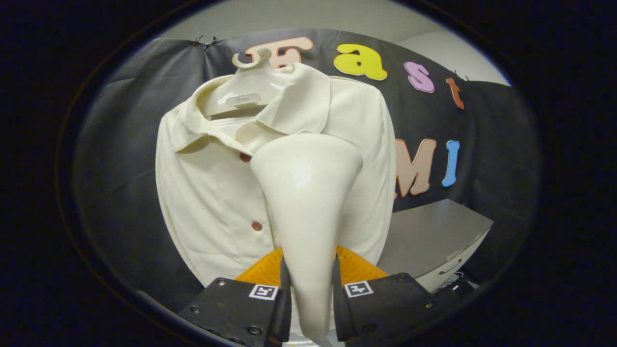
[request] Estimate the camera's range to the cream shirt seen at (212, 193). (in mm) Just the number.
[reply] 174
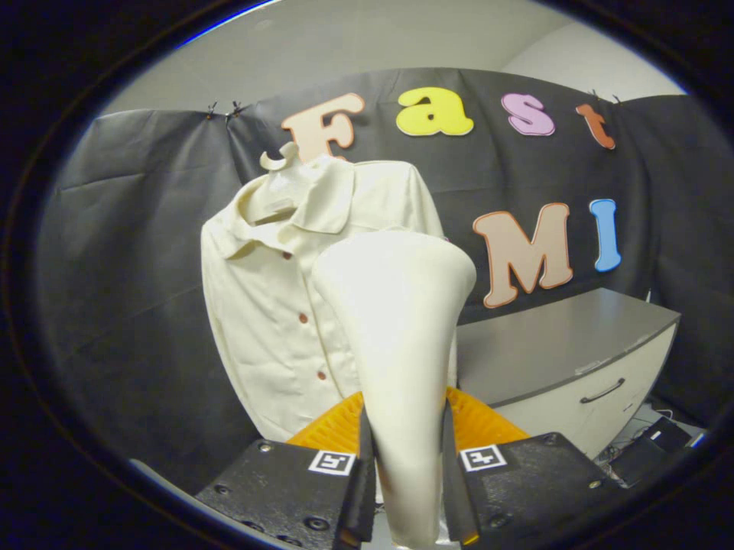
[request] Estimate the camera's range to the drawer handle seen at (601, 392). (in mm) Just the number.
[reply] 234
